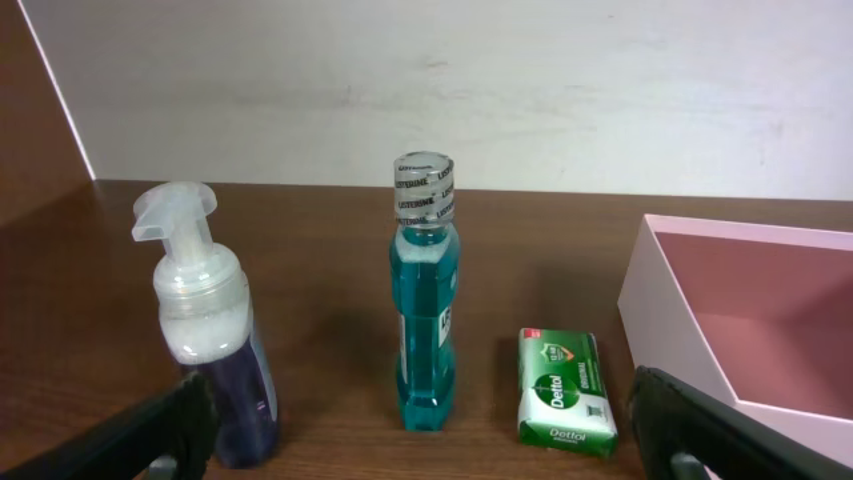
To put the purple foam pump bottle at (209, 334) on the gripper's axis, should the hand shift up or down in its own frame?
down

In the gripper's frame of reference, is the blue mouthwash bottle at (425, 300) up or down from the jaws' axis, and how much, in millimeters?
57 down

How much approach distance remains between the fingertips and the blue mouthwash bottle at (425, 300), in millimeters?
122

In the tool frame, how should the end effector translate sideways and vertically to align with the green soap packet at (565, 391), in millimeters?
89 right, 138 down

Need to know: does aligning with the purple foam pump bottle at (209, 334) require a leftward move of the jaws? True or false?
True

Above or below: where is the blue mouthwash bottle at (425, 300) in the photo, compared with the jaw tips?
Above

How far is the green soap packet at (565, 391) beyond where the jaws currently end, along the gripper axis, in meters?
0.138

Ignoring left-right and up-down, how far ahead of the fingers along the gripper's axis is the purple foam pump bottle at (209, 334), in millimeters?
100

